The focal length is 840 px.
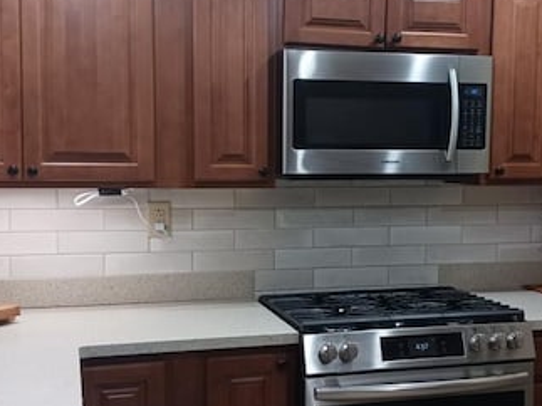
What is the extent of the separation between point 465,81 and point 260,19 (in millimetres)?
740

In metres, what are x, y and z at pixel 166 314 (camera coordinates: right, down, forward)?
(-0.35, 0.38, 2.86)

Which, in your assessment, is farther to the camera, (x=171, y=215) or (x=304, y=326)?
(x=171, y=215)

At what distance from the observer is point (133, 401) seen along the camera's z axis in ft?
8.27

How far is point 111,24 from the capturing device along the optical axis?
2.74 metres

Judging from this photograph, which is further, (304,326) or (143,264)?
(143,264)

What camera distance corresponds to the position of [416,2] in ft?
9.65

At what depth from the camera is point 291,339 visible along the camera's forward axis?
2.58 meters

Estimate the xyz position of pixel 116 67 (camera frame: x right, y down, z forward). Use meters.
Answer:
(-0.49, -0.43, 2.75)

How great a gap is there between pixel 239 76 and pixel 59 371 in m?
1.19

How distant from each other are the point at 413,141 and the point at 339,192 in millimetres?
434

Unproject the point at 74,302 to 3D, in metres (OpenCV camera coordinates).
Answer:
(-0.68, 0.35, 2.99)

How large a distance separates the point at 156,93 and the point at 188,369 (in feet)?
2.96

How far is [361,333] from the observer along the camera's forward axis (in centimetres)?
259

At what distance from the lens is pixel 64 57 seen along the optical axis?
271cm

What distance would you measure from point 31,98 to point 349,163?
1040 millimetres

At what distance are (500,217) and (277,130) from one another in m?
1.12

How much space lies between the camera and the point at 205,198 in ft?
10.2

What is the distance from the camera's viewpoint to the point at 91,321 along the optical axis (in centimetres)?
277

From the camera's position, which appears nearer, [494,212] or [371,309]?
[371,309]

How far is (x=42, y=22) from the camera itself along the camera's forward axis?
2.69 m
